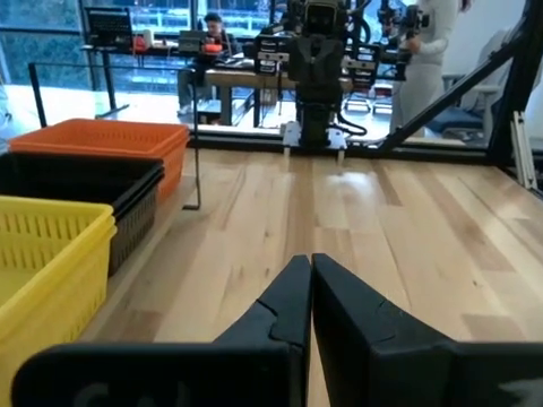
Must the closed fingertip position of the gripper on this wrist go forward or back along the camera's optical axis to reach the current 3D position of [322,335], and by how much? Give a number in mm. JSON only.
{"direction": "back", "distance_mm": 21}

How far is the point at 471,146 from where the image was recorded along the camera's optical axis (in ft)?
2.525

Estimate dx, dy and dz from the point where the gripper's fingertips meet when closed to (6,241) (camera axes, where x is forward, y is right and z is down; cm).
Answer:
(13.8, -19.1, 0.6)

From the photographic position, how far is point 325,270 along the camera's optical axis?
92 millimetres

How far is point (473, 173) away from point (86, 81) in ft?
15.098

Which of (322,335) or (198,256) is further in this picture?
(198,256)

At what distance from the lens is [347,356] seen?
7.0cm

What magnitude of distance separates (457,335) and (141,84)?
4.606 m

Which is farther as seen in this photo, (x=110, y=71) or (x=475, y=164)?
(x=110, y=71)

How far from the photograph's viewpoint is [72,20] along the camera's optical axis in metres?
4.008

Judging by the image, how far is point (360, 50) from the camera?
1.786 feet

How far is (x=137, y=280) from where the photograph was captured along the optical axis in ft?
1.186

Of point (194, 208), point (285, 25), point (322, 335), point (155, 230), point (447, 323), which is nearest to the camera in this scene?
point (322, 335)

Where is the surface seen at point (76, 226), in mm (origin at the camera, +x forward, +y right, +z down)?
(238, -127, 15)

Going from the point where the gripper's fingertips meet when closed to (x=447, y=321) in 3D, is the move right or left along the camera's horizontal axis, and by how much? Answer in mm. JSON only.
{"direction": "right", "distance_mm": 147}

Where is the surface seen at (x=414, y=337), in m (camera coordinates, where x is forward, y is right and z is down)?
(0.059, 0.023, 0.022)

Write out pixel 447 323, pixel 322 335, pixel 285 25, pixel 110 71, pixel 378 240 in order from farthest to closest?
pixel 110 71, pixel 285 25, pixel 378 240, pixel 447 323, pixel 322 335

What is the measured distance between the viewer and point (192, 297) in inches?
13.43

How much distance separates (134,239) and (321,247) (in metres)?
0.215

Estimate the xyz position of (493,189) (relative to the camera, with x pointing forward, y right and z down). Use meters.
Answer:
(0.614, 0.377, -0.024)

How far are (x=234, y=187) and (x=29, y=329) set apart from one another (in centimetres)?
42.6

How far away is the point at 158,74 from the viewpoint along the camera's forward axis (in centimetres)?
428.9

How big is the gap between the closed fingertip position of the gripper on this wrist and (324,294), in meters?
0.025

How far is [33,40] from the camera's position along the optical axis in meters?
4.087

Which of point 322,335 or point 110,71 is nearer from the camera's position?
point 322,335

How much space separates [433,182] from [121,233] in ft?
1.760

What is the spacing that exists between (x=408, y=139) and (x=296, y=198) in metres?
0.376
